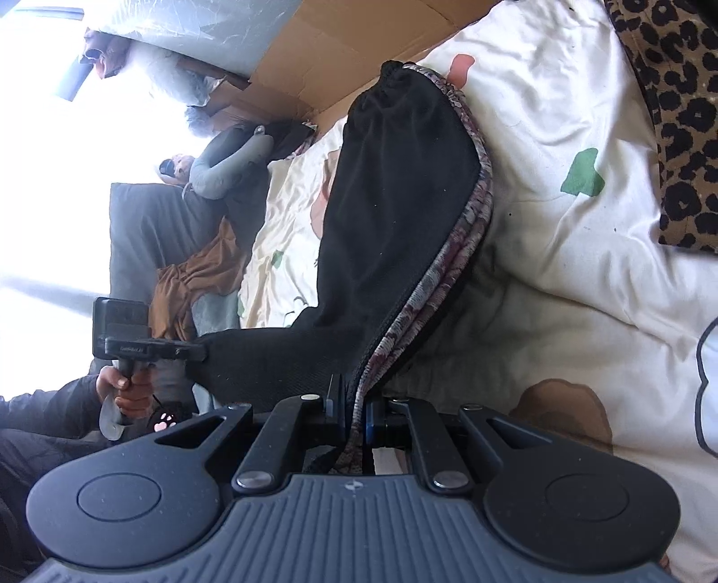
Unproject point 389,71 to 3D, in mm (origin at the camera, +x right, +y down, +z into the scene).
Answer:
(46, -321, 381)

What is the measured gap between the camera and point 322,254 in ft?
1.434

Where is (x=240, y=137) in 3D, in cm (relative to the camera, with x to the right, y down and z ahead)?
(-35.4, -51.1, 90.1)

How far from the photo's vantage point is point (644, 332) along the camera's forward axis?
0.142 metres

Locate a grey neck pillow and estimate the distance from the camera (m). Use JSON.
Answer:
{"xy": [234, 165], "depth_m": 0.778}

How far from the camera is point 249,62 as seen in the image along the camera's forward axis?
65.4cm

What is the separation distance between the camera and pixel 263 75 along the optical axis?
669mm

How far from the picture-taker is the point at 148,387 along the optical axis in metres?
0.377

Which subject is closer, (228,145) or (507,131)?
(507,131)

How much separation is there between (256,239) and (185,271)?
0.887 ft

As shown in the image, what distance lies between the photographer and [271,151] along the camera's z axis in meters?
0.813

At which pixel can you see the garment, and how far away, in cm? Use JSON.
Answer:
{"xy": [395, 202], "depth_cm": 34.9}

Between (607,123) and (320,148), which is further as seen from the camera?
(320,148)

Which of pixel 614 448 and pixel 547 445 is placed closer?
pixel 547 445

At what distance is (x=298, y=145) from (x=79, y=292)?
877 millimetres

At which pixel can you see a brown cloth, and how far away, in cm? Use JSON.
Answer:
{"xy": [197, 278], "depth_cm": 79.9}

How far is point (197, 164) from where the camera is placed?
0.885m

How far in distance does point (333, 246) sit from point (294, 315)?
0.168 m

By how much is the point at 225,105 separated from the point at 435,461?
102.8cm

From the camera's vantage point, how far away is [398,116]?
36.6 centimetres
